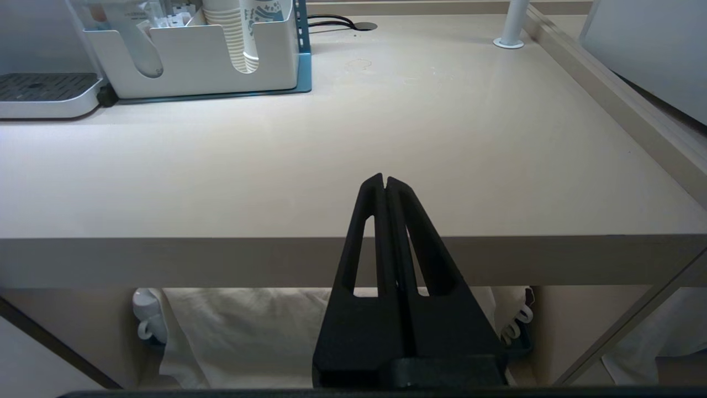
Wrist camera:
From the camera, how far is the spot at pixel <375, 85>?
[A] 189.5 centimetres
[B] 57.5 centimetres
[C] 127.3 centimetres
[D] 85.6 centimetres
B
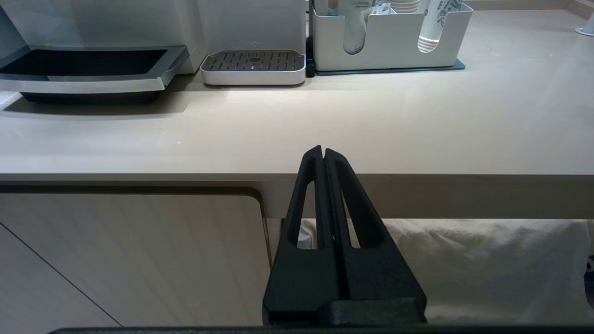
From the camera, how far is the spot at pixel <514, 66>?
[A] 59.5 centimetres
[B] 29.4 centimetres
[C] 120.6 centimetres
A
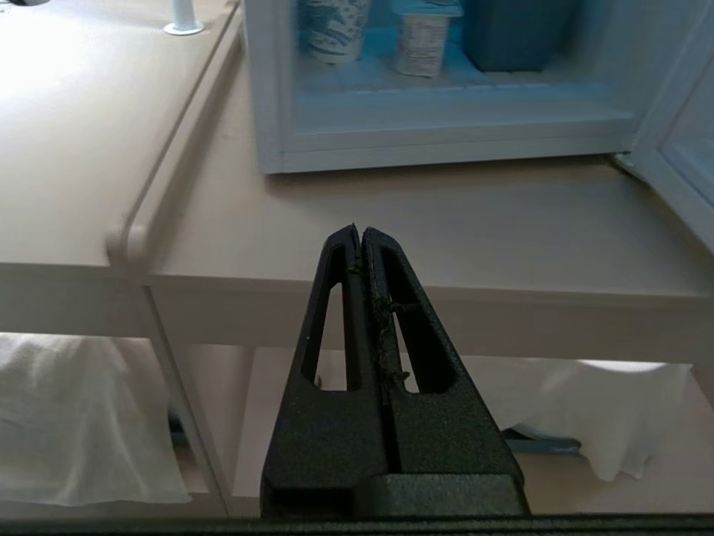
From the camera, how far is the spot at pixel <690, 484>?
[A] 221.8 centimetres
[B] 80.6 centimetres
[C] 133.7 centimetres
B
